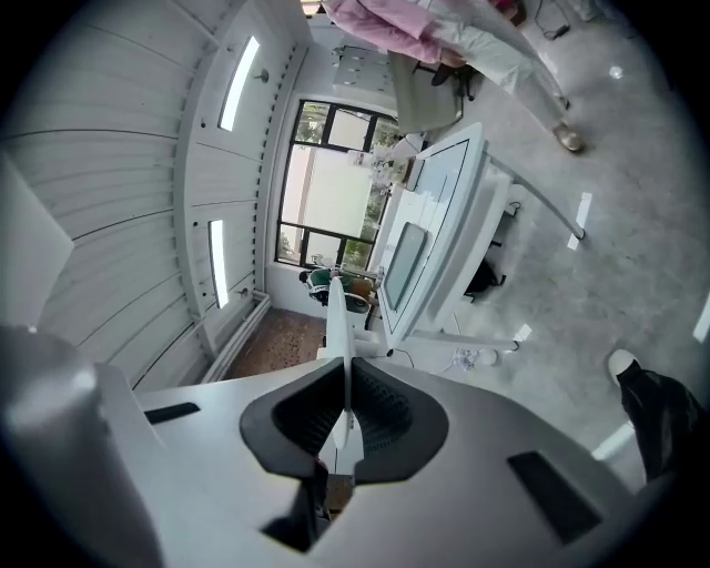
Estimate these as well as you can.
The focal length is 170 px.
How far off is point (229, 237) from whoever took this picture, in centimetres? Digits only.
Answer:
238.2
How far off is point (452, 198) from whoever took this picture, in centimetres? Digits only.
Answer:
41.3
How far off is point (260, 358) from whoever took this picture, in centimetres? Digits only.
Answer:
275.6
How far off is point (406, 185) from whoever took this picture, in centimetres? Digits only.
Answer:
73.1
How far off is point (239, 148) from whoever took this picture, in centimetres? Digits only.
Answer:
184.3
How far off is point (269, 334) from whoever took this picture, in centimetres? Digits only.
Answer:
330.6
